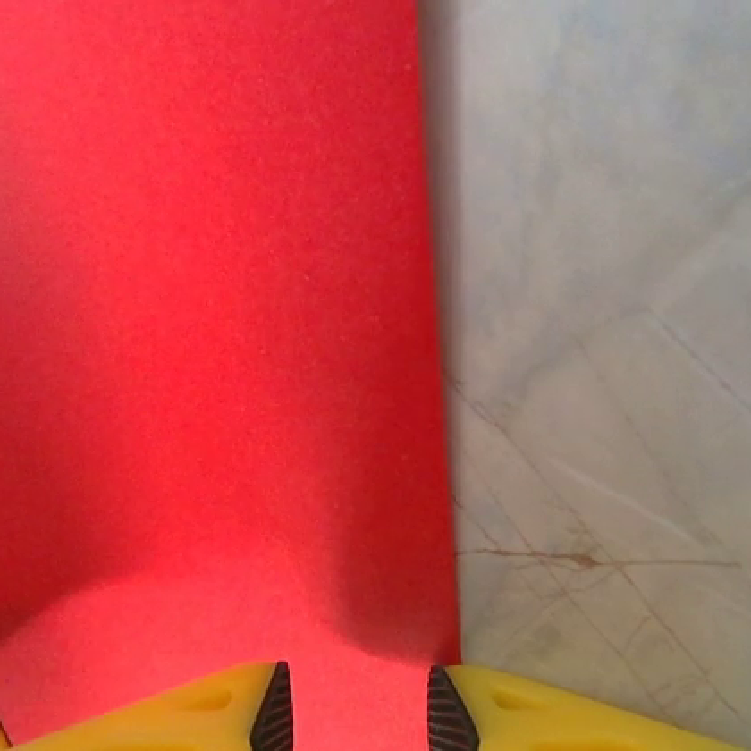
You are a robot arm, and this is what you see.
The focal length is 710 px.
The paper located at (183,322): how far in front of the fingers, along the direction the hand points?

0.8 in along the approach axis.

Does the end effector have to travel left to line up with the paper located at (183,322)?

yes

